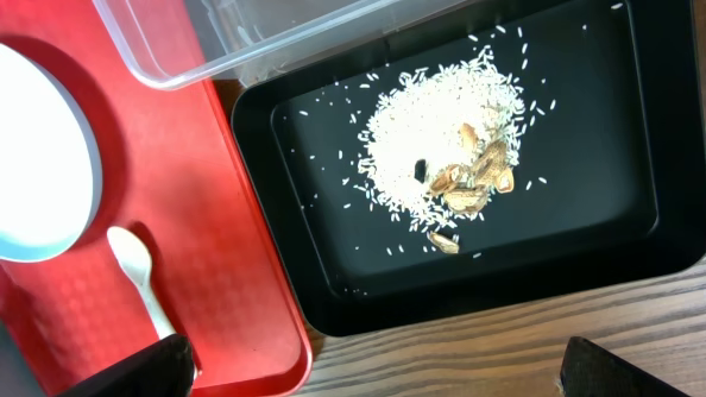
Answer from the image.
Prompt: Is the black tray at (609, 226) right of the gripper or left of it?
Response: right

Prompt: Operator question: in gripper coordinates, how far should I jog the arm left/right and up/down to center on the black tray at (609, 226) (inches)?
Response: right by 6.4 in and down by 1.9 in

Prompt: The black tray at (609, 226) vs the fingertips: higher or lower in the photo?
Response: higher

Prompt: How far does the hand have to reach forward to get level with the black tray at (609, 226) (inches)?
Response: 6.7 in

